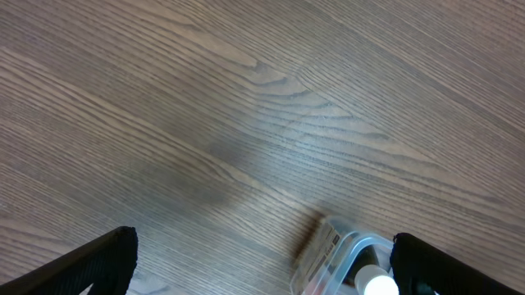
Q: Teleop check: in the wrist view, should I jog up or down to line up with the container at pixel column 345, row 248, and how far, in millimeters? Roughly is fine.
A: 118mm down
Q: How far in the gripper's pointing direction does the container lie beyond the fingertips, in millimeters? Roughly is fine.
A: Roughly 108mm
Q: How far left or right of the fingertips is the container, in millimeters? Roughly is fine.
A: 76mm right
